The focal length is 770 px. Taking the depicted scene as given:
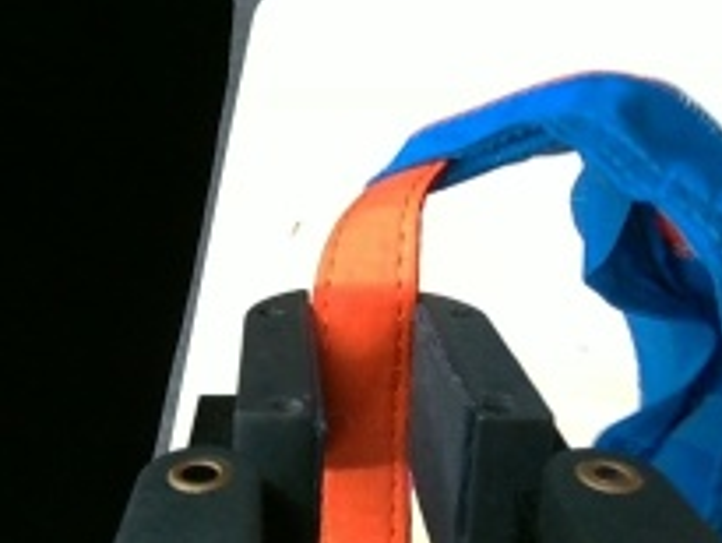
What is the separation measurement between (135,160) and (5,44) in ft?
0.939

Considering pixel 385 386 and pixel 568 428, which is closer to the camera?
pixel 385 386

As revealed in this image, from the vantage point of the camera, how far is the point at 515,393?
0.266ft

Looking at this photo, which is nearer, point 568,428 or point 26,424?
point 568,428

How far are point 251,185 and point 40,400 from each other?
30.07 inches

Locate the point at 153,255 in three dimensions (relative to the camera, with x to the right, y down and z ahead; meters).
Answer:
(-0.383, -0.029, 1.379)

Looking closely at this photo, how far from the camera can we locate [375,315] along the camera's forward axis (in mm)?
109

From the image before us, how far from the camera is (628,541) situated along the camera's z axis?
6.3 cm

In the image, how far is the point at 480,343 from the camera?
9.1 cm

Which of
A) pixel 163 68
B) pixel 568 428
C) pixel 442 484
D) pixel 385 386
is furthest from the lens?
pixel 163 68

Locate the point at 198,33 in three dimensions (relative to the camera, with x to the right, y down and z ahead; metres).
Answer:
(-0.314, -0.457, 1.471)

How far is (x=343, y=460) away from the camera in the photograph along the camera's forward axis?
113 mm

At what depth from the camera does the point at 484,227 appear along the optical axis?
1.594 feet

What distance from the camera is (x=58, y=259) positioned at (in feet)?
4.028

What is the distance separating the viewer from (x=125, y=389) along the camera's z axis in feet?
4.374

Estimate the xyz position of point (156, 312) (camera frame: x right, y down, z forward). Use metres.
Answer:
(-0.378, 0.075, 1.384)

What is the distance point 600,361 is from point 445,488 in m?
0.354

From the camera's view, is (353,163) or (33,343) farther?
(33,343)

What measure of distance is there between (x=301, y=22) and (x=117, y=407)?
0.895 metres

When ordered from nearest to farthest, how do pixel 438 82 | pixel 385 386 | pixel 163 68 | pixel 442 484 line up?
pixel 442 484, pixel 385 386, pixel 438 82, pixel 163 68

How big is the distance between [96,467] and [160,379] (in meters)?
0.196

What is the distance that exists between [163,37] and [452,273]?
109.5 cm

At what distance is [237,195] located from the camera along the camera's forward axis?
2.149 feet
